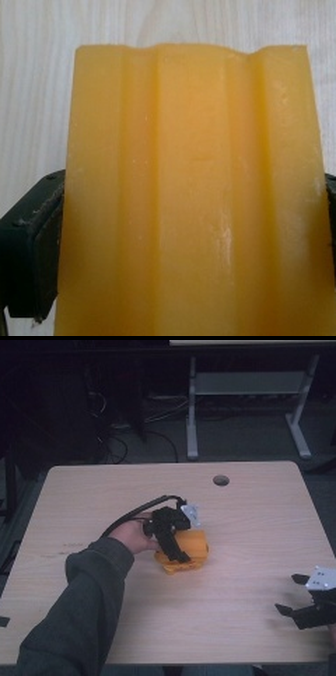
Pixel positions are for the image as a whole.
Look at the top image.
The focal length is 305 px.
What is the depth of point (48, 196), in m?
0.076
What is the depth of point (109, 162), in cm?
7.7
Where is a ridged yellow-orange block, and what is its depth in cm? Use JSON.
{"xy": [193, 195], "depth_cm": 7.4}
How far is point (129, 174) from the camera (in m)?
0.076
